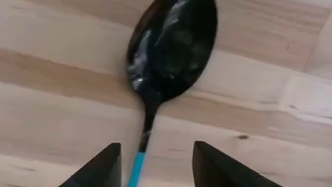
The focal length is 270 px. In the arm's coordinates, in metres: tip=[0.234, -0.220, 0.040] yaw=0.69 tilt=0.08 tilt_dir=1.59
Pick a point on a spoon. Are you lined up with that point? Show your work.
Spoon: pixel (168, 35)
Where the gripper would land: (144, 115)
Error right in the picture ~ 0.008 m
Error up in the picture ~ 0.045 m
Picture right, in the arm's axes = (cos(yaw), sin(yaw)) = (cos(0.69), sin(0.69)) = (0.771, 0.637)
Picture up, in the arm's axes = (-sin(yaw), cos(yaw)) = (-0.637, 0.771)
Move = error right * picture right + error up * picture up = 0.008 * (0.771, 0.637) + 0.045 * (-0.637, 0.771) = (-0.022, 0.040) m
Goal = tip + move = (0.234, -0.220) + (-0.022, 0.040) = (0.212, -0.180) m
Distance to move = sqrt((-0.022)**2 + 0.040**2) = 0.046 m
Lined up (within 0.02 m)? 0.046 >= 0.02, so no
